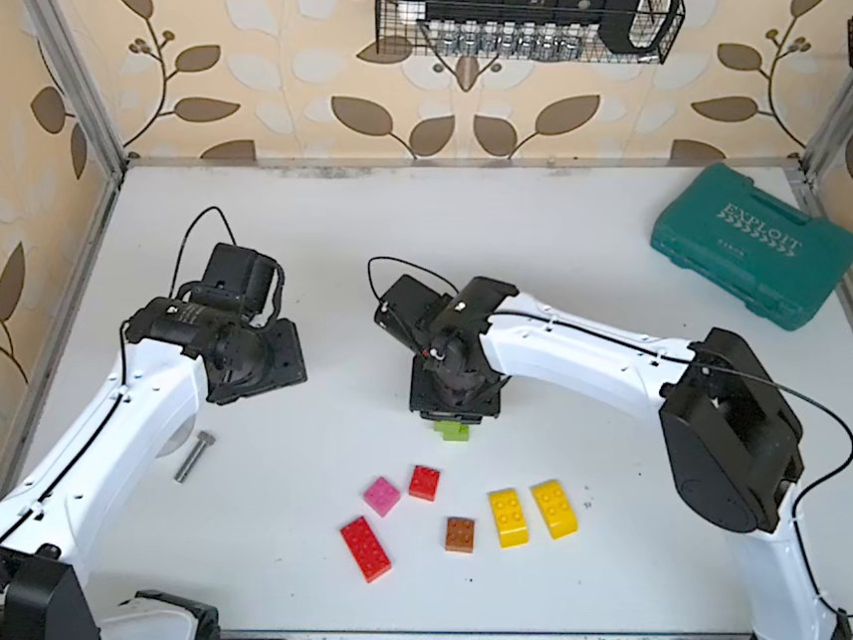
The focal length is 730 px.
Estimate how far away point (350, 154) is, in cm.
125.3
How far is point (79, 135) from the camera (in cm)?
117.6
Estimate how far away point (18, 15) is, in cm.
100.7
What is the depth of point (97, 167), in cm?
123.3
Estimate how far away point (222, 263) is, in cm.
65.8
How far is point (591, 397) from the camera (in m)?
0.59
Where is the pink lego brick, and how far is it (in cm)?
(382, 497), 86.5 cm
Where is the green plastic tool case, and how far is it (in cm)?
(761, 251), 105.1 cm
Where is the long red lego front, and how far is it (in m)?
(363, 545), 0.829 m
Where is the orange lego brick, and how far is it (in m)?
(459, 533), 0.835 m
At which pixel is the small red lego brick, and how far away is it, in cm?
(423, 482), 87.1 cm
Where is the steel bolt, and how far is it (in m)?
(202, 439), 0.915 m
